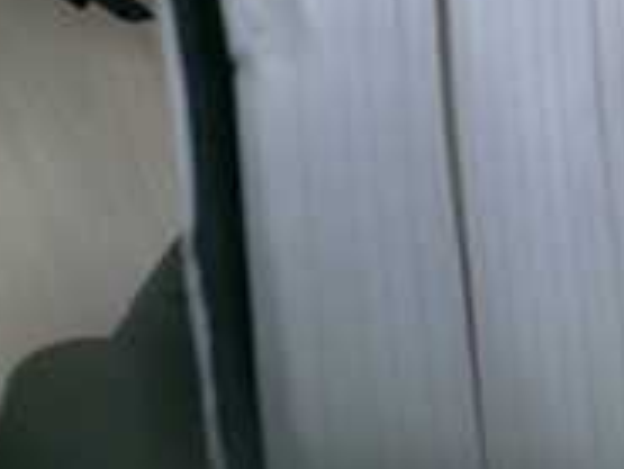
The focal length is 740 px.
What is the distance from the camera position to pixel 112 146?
279mm

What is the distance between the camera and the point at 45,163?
0.927 feet

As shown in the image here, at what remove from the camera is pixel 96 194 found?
11.01 inches

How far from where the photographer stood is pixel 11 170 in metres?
0.284

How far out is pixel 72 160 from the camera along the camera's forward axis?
0.922ft

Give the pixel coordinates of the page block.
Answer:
[453,190]

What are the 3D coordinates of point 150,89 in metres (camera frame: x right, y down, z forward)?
(-0.060, -0.055, 0.279)

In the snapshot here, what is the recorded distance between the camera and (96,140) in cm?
28.0

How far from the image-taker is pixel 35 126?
0.284 metres

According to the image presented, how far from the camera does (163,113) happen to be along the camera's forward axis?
0.278 meters
